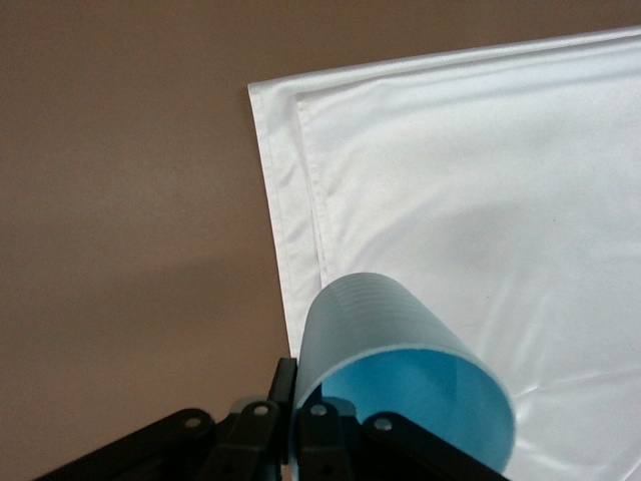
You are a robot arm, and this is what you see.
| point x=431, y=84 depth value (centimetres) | 36 |
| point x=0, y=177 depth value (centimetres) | 37 |
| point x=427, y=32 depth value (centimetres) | 36 |
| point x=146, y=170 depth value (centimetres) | 37 |
